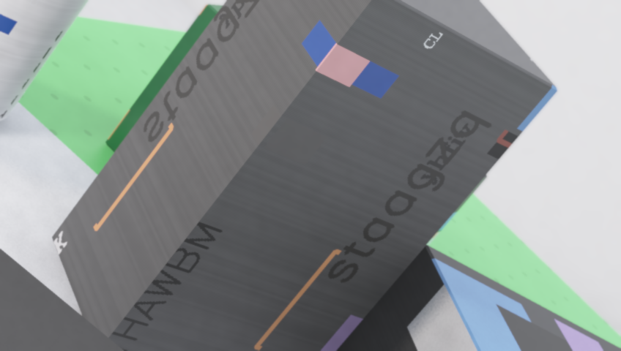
1. Which lies at a shorter distance from the camera: pixel column 616, row 311 or pixel column 169, row 322? Tell me briefly.
Going with pixel column 169, row 322.
2. distance from camera to pixel column 394, row 72? A rough figure will do. Tell me briefly.
Looks like 452 millimetres.
3. whats closer to the camera pixel column 607, row 307 or pixel column 525, row 265
Tell me briefly.
Pretty sure it's pixel column 525, row 265.
4. Can you tell how far pixel column 117, row 248 is from the camera? A rough figure will do. Tell me briefly.
Approximately 488 millimetres.
5. Estimate depth: pixel column 34, row 55. A rough figure will do. Tell me briefly.
538 millimetres or so.
6. how far between pixel column 607, row 307 and pixel column 616, row 311
A rough figure will do. Tell me briefly.
Somewhere around 26 millimetres.
